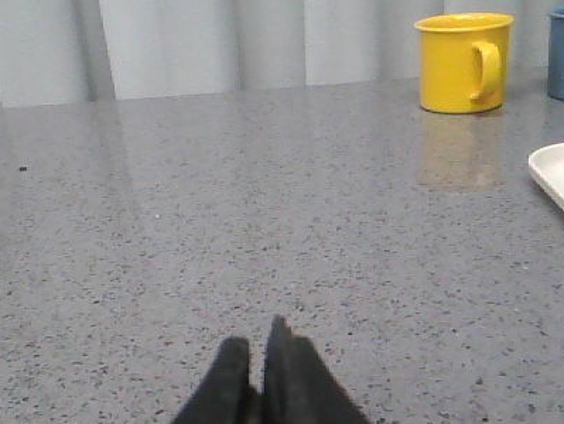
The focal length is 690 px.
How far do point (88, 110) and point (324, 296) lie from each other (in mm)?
450

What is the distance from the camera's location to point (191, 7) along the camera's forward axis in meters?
0.673

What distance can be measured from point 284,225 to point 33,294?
0.136 meters

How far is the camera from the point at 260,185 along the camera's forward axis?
1.454 ft

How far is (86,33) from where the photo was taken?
0.701m

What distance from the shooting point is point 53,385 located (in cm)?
26.0

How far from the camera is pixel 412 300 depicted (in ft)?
0.974

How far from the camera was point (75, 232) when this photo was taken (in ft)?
1.300

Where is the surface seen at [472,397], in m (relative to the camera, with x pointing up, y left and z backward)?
(-0.063, -0.064, -0.234)

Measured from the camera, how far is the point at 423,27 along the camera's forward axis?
0.552 metres

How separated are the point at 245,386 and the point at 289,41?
0.629 meters

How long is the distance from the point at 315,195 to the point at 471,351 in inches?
7.06

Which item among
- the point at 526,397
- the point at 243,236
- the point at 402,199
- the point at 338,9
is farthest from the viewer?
the point at 338,9

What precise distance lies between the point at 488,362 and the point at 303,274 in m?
0.102

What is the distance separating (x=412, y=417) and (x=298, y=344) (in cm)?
13.3

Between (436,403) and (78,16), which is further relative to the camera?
(78,16)

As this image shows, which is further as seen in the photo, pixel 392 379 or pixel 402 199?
pixel 402 199

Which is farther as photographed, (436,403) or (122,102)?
(122,102)

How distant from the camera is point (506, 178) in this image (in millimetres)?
422

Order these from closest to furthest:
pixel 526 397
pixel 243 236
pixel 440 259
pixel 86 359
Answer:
pixel 526 397, pixel 86 359, pixel 440 259, pixel 243 236

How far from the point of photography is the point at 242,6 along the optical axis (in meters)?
0.688

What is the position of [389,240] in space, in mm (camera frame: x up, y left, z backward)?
(-15, -55, -353)

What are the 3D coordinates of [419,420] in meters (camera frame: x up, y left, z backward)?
(-0.068, -0.045, -0.226)
